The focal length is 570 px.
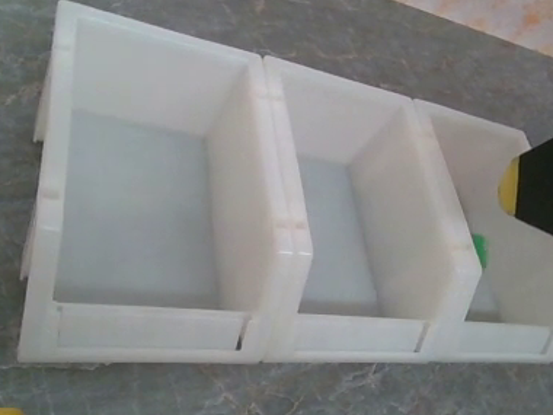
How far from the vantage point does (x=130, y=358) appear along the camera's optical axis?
0.907 feet

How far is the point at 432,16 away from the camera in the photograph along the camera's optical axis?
2.251 ft

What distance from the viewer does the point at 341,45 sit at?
0.558 meters

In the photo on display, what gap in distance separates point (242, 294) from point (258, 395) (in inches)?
2.38

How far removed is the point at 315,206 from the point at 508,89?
383 millimetres

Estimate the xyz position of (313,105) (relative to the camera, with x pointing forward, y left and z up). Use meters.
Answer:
(0.394, -0.026, 0.070)

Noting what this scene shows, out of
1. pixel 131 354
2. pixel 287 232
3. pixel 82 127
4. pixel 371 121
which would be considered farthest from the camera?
pixel 371 121

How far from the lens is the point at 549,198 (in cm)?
30.1

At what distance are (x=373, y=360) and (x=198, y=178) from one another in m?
0.163

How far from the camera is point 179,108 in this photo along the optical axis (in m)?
0.380

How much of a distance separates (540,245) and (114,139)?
0.320 metres

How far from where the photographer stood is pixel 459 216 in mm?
365

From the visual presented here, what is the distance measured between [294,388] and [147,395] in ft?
0.288

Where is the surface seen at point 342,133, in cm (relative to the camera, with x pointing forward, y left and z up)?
(42.4, -4.9, 5.5)

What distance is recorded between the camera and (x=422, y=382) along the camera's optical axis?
38.4cm

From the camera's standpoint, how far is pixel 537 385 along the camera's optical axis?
0.433m

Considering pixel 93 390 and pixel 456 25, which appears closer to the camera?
pixel 93 390

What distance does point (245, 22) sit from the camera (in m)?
0.507

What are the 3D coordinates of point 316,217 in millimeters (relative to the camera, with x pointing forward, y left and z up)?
(416, -29, -8)

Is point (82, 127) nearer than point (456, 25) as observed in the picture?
Yes

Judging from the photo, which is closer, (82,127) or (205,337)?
(205,337)

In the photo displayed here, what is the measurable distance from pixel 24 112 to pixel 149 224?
103 millimetres

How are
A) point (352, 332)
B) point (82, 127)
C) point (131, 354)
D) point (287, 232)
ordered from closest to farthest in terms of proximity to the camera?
point (131, 354)
point (287, 232)
point (352, 332)
point (82, 127)
